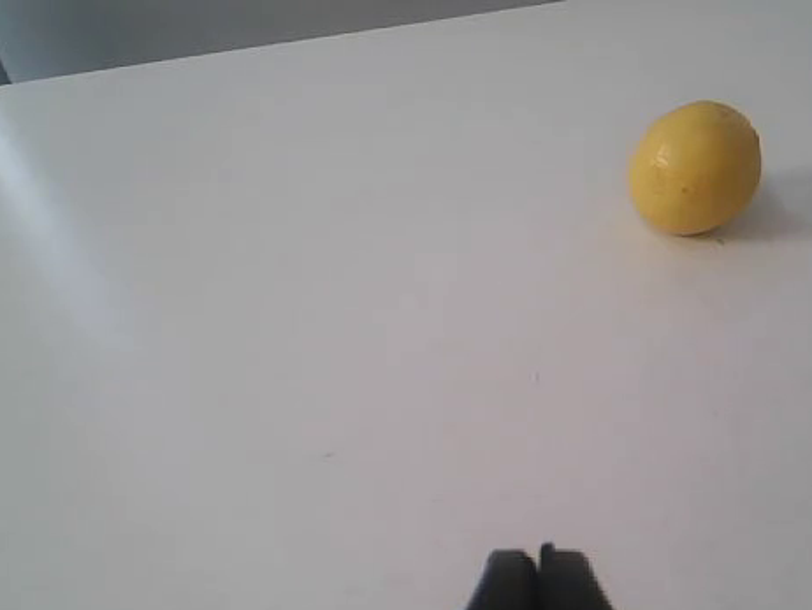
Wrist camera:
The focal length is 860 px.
Q1. Tell me the width of the lemon in the real world. Use centimetres. A rough figure will do. Format: JSON
A1. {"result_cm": 6}

Q2. distance from camera to the lemon, in centimetres? A rough figure will do. Format: JSON
A2. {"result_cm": 37}

